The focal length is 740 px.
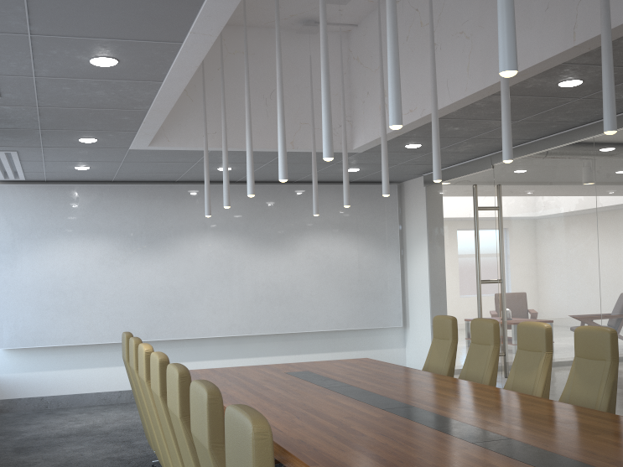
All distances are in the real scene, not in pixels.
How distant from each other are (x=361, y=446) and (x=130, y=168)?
7150mm

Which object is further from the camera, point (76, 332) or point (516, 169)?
point (76, 332)

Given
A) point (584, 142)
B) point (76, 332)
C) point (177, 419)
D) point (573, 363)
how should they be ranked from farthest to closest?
point (76, 332) → point (584, 142) → point (573, 363) → point (177, 419)

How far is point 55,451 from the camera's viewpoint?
8.22m

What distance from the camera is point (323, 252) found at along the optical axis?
41.2 feet

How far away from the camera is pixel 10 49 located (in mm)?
5032

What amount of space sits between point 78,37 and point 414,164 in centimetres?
705

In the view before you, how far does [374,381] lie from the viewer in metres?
6.88

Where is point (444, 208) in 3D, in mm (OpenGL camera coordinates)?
(2076, 387, -11773)

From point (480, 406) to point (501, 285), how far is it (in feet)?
16.8

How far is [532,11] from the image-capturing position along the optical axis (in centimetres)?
608

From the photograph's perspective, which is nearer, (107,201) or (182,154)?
(182,154)

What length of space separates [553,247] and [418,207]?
363 cm

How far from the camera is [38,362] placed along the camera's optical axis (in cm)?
1114

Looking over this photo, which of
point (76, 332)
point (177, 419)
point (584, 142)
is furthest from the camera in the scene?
point (76, 332)

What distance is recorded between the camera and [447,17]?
7.33 m

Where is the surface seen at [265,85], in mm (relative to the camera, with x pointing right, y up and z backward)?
(-575, 1833, -9280)

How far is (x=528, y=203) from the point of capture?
9744 millimetres

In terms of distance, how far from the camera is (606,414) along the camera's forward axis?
4.99 metres

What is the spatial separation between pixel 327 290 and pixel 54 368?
457cm

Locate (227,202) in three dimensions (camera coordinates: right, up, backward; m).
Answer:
(-0.87, 0.32, -7.65)

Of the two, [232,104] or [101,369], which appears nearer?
[232,104]

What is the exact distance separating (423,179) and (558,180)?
3.51m
